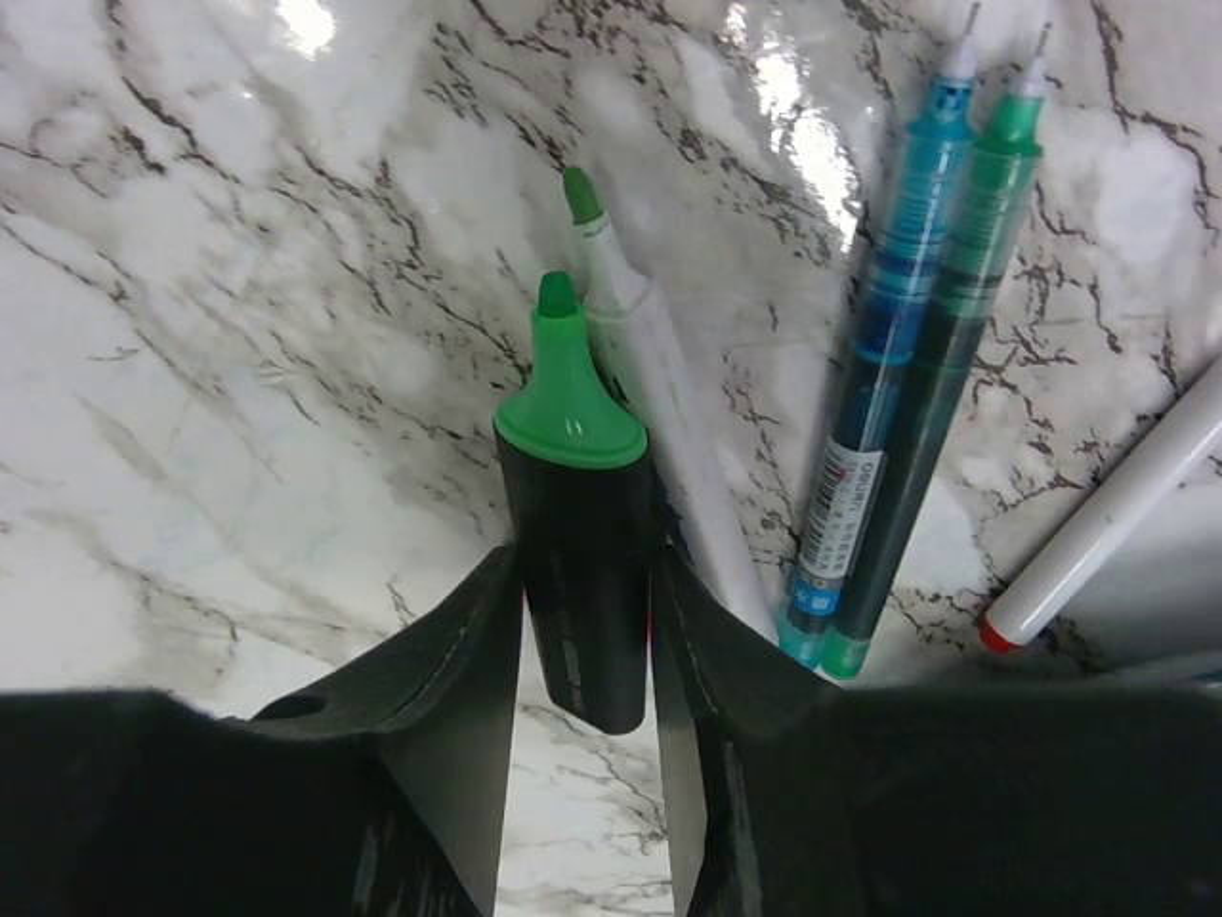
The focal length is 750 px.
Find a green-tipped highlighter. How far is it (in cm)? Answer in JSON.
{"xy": [575, 449], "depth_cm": 11.4}
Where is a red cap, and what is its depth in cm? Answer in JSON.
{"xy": [990, 639], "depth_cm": 15.7}
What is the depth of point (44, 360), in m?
0.12
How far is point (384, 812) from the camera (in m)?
0.06
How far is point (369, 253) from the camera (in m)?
0.11
